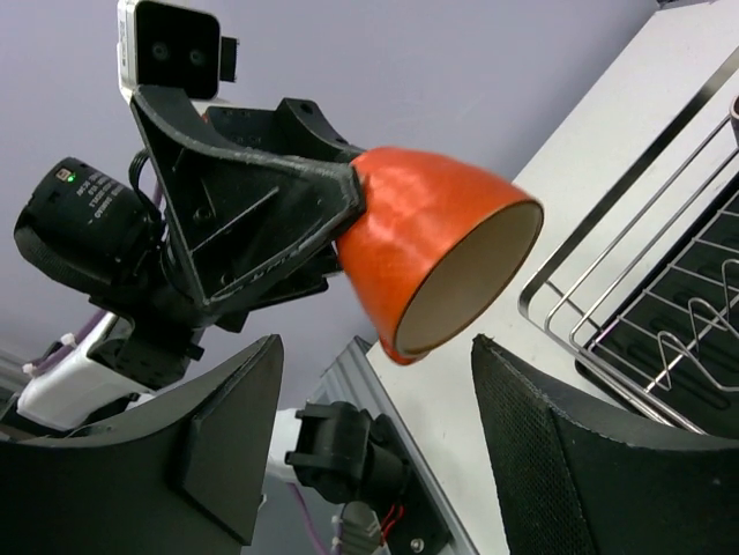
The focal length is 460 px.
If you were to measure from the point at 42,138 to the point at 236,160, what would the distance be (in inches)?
21.34

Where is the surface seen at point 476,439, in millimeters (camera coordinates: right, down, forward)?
(106, 168, 492)

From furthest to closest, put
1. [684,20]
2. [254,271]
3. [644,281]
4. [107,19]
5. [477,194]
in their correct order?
[684,20]
[107,19]
[644,281]
[254,271]
[477,194]

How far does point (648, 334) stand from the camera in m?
0.37

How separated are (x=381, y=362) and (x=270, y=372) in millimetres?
580

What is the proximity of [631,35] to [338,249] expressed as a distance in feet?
2.68

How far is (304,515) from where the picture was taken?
2.004 feet

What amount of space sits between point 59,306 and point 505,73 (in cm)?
72.2

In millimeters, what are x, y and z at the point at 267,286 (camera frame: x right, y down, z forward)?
(-39, 0, 160)

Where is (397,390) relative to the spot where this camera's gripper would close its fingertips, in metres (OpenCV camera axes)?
(0.028, 0.130, 0.491)

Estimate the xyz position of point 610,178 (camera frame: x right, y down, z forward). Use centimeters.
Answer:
(28.9, -13.2, 56.3)

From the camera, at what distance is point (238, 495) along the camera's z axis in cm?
10.3

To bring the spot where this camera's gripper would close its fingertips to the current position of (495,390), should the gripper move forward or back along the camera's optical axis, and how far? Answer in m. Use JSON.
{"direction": "back", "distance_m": 0.031}

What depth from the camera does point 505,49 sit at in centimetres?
67.0

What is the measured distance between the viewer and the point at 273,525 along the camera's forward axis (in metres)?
0.66

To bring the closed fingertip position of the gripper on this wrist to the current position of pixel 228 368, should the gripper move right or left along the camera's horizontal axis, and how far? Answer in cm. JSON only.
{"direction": "left", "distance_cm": 3.6}

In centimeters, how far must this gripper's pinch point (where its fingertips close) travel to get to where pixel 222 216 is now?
7.6

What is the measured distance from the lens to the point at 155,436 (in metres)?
0.07

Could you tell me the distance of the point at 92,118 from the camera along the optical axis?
548 millimetres

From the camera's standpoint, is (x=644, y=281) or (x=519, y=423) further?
(x=644, y=281)

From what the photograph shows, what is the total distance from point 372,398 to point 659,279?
1.334ft

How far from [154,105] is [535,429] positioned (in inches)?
6.81

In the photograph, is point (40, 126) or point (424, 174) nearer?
point (424, 174)

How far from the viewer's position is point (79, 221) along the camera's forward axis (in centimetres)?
23.4

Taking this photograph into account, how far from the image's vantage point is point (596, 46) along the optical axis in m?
0.71

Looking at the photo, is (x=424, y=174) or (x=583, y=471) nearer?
(x=583, y=471)

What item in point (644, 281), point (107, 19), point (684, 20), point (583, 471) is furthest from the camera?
point (684, 20)
